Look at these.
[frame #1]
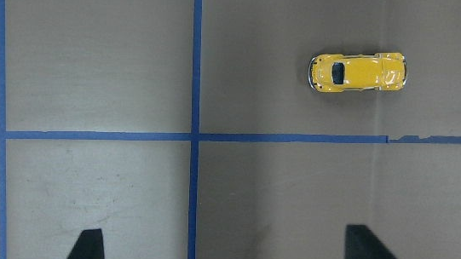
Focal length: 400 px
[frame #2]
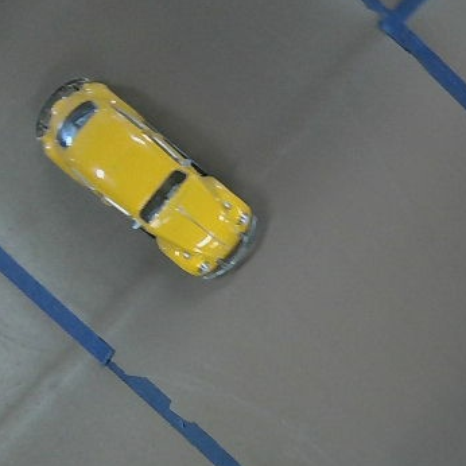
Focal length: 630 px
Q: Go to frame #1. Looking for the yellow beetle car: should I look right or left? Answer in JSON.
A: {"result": "right"}
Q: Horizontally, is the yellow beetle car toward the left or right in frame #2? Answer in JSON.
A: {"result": "left"}
